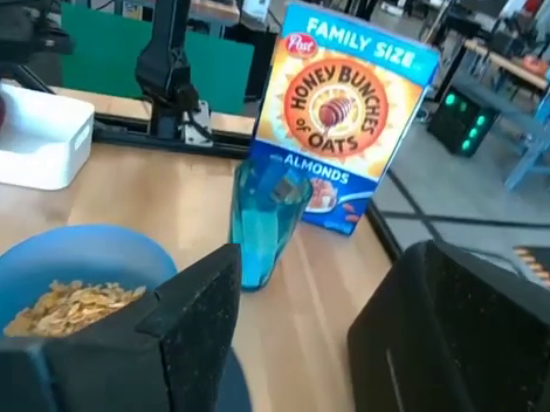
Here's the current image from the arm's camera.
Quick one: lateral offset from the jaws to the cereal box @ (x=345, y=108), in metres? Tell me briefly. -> It comes to 0.064m to the right.
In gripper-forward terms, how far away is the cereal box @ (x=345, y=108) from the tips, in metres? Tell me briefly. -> About 0.436m along the axis.
